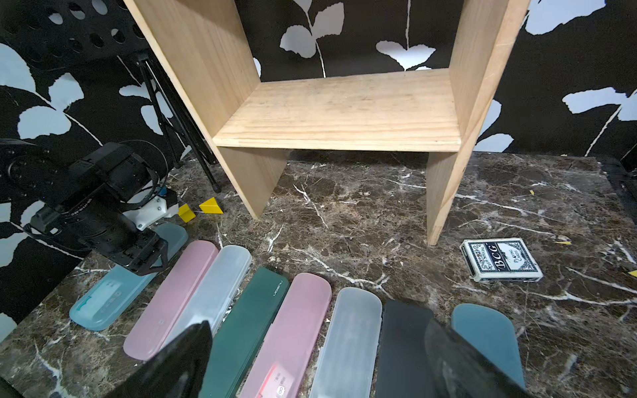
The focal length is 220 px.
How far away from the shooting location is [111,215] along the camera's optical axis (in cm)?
33.0

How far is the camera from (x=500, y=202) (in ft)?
1.48

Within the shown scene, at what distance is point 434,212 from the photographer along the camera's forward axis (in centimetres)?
38.9

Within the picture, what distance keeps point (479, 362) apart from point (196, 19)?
45.8 centimetres

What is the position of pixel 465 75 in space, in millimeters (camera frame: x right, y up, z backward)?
(186, 150, -276)

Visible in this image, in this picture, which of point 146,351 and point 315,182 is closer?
point 146,351

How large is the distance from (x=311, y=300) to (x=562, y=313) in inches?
14.48

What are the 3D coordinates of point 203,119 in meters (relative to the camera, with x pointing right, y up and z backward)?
(-0.180, 0.128, -0.360)

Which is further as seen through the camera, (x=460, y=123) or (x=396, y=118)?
(x=396, y=118)

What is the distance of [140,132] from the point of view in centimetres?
68.8

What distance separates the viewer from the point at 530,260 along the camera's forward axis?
14.01 inches

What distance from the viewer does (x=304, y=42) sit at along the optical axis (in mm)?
533

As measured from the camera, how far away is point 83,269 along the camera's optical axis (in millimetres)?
542

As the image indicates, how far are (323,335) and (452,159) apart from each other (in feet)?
1.03

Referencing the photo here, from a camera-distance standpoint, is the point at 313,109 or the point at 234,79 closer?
the point at 313,109

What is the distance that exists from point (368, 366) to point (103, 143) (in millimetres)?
801

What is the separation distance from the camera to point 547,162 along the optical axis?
19.31 inches

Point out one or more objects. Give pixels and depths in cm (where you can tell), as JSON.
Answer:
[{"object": "card box", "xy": [501, 259], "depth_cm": 36.3}, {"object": "black case", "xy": [401, 345], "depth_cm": 31.2}, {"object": "frosted clear case", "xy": [347, 341]}]
